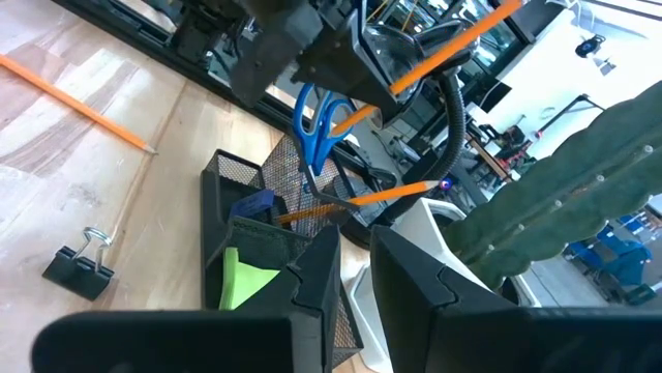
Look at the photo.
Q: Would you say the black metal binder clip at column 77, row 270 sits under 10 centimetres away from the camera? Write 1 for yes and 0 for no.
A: 0
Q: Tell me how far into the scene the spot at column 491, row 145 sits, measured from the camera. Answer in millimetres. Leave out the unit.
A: 3536
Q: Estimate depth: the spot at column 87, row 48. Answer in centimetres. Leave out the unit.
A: 38.1
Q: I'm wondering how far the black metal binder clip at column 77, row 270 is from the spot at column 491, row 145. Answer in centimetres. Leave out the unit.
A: 385.8
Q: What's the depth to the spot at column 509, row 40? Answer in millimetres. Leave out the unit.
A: 4628
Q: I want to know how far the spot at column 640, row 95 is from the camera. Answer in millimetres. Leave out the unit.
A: 242
